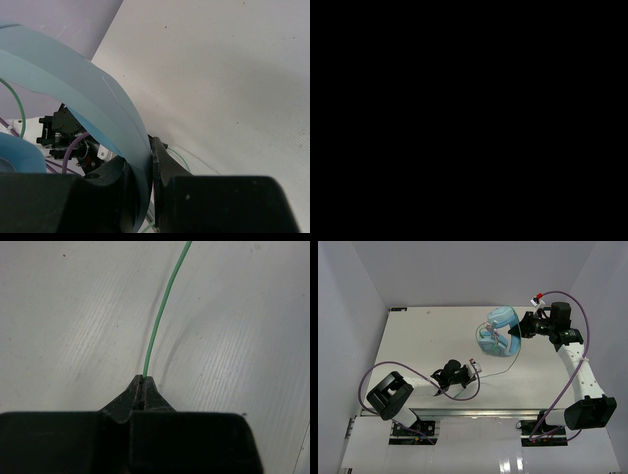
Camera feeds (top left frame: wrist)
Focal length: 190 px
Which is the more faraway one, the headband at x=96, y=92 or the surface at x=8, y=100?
The surface at x=8, y=100.
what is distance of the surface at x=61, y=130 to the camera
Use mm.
355 millimetres.
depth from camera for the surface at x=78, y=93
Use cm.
6.9 centimetres.
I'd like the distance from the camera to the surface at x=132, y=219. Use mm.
98 millimetres.
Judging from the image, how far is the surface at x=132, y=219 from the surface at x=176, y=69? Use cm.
48.2 centimetres.
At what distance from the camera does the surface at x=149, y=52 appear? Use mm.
614 millimetres.
